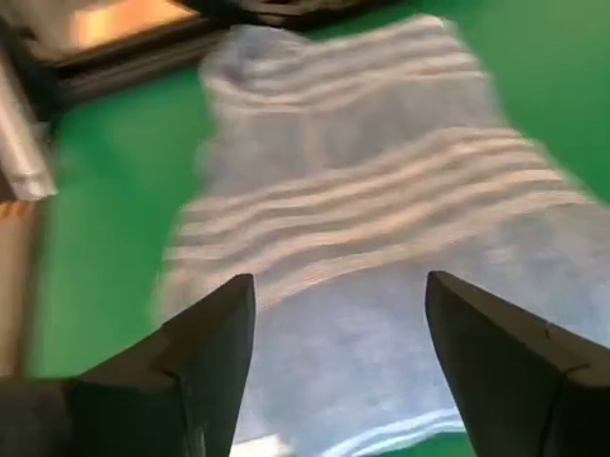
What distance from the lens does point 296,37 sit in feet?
1.270

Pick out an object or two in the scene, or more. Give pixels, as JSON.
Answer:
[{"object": "shirt", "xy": [404, 241]}]

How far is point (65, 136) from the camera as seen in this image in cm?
40.4

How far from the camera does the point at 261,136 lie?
33.0cm

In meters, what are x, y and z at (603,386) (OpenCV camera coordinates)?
(0.040, 0.021, 0.055)

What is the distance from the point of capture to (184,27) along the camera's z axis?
40.3 centimetres

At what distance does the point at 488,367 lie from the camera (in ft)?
0.250

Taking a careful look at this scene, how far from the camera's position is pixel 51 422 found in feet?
0.113

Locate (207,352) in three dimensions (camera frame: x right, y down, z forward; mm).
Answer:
(-16, 21, 69)

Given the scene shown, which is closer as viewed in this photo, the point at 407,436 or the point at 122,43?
the point at 407,436

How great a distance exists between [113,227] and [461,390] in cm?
31.5

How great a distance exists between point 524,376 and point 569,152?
29.1cm

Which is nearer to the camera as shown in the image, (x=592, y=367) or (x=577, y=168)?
(x=592, y=367)

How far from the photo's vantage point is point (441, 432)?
0.207 m

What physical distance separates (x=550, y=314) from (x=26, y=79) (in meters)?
0.442

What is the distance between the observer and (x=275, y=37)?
383mm

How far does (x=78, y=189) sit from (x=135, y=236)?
0.087 metres

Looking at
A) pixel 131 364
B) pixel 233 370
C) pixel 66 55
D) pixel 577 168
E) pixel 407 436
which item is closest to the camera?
pixel 131 364
